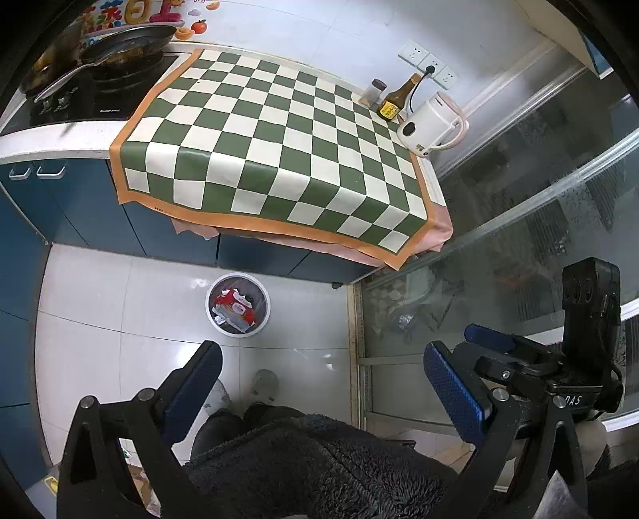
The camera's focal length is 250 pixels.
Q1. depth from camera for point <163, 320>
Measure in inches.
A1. 36.3 inches

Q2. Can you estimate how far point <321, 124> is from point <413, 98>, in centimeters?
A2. 50.8 centimeters

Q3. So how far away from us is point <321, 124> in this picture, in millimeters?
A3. 601 millimeters

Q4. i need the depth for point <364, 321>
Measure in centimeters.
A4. 132.6 centimeters

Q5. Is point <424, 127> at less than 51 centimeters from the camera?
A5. no

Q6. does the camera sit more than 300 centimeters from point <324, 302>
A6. no

